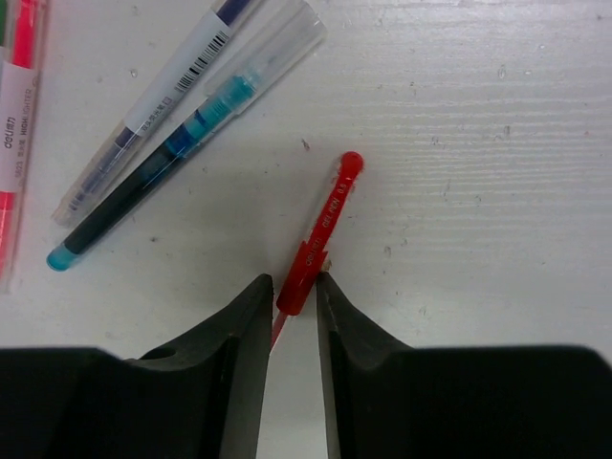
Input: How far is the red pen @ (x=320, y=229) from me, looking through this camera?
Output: about 14.2 cm
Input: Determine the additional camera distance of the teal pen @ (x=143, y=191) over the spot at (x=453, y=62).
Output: about 2.1 cm
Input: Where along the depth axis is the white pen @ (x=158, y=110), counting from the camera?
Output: about 13.1 cm
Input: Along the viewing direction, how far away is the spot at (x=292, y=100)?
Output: about 12.9 cm
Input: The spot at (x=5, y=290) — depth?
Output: about 17.0 cm
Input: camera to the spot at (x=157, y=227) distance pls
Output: about 15.1 cm
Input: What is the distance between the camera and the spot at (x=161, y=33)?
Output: about 12.6 cm
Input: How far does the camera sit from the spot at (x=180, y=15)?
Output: about 12.4 cm
